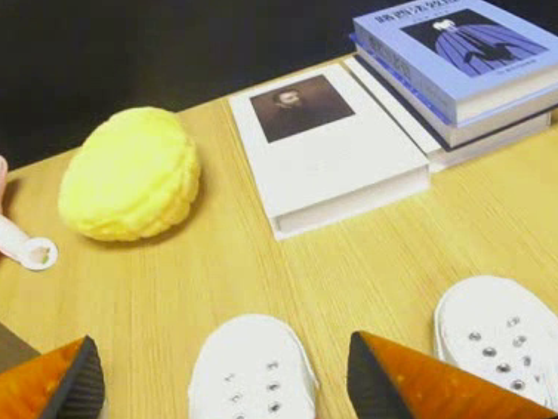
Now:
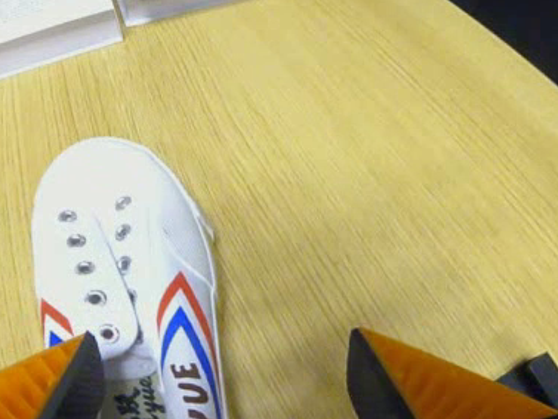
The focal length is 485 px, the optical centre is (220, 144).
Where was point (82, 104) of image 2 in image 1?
[419, 246]
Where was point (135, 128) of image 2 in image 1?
[473, 264]
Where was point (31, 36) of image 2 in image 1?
[363, 187]
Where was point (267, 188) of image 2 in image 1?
out of view
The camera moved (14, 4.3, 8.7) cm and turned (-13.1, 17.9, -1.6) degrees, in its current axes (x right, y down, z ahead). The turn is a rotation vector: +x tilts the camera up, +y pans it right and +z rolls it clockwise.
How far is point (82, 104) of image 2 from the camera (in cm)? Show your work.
Match in image 1: (419, 246)
Lens distortion: too large to triangulate
Depth by eye: about 33.6 cm
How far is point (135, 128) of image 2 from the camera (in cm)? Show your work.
Match in image 1: (473, 264)
Lens distortion: too large to triangulate
Depth by eye: about 31.3 cm
